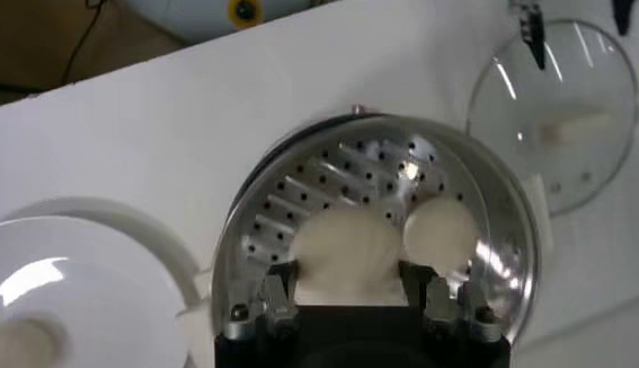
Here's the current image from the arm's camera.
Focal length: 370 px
As the crow flies, the perforated tray seen at (339, 171) to the plate seen at (70, 303) is 40.4 centimetres.
In this image, the depth of the plate seen at (70, 303) is roughly 48.9 centimetres.
Measured from the camera, the perforated tray seen at (339, 171) is 36.1 centimetres away.
Pixel (198, 230) and pixel (311, 180) sit about 21.8 centimetres from each other.
